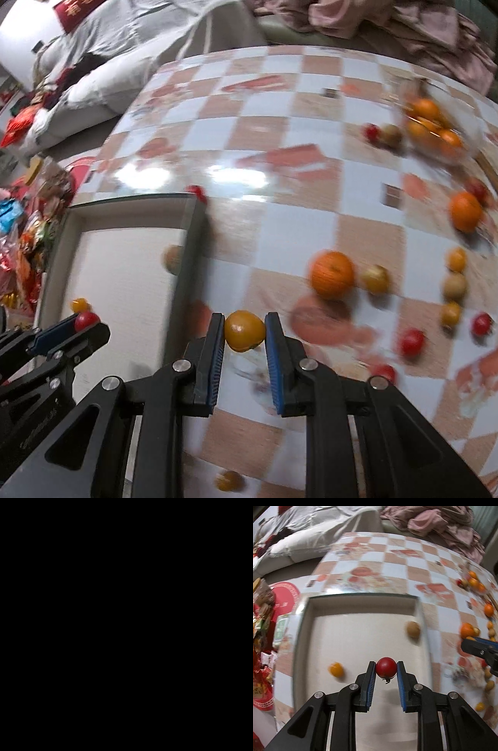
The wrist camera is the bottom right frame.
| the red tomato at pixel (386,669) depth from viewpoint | 106 millimeters |
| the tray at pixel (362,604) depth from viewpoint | 216 millimeters |
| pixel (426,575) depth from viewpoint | 270 millimeters |
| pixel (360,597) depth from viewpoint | 201 millimeters |
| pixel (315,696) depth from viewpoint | 63 millimeters |
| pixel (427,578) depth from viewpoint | 264 millimeters |
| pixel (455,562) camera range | 325 millimeters |
